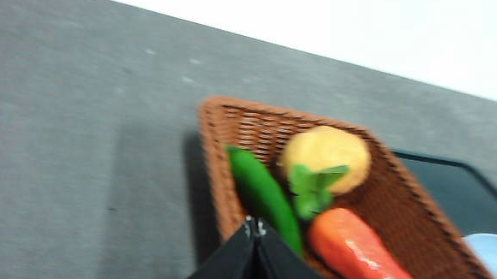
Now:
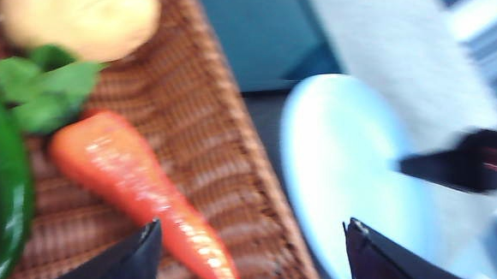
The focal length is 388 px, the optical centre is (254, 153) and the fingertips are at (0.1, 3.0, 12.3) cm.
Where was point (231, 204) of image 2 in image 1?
out of view
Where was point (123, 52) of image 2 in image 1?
[348, 187]
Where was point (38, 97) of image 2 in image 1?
[307, 193]
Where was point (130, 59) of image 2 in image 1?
[348, 200]
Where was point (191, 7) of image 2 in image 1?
[393, 158]
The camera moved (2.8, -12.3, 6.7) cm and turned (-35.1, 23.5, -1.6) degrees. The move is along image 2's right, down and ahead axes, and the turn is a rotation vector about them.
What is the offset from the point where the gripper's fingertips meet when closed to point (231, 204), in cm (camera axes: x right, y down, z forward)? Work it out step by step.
Same point in image 1: out of view, so can't triangulate
Depth ~ 25.4 cm
Right of the camera = (x - centre x) * depth / focal length = (231 - 254) * 25.4 / 388 = -1.5 cm
Down from the camera = (y - centre y) * depth / focal length = (204 - 153) * 25.4 / 388 = 3.3 cm
From the fingertips = (right, down, depth) - fingertips = (-1.5, 3.3, 25.4) - (0.1, 3.0, 12.3) = (-1.6, 0.3, 13.1) cm
Between the fingers? no
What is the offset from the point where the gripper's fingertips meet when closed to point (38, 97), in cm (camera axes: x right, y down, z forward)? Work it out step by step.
Same point in image 1: (307, 193)
Lens distortion: small
Without the rotation = (307, 193) rotated by (35.1, -23.5, 1.6) degrees = (137, -72)
Shift in y = -72 - 97 = -169 px
Pixels from centre = -72 - 153 = -225 px
Depth = (focal length * move down - pixels from centre * move ahead) / shift = (388 * (-12.3) - (-225) * 6.7) / (-169) = (-4772.4 - (-1507.5)) / (-169) = -3264.9 / (-169) = 19.3 cm
Right of the camera = (x - centre x) * depth / focal length = (38 - 254) * 19.3 / 388 = -10.7 cm
Down from the camera = (y - centre y) * depth / focal length = (97 - 153) * 19.3 / 388 = -2.8 cm
From the fingertips = (right, down, depth) - fingertips = (-10.7, -2.8, 19.3) - (0.1, 3.0, 12.3) = (-10.8, -5.8, 7.0) cm
Between the fingers? no
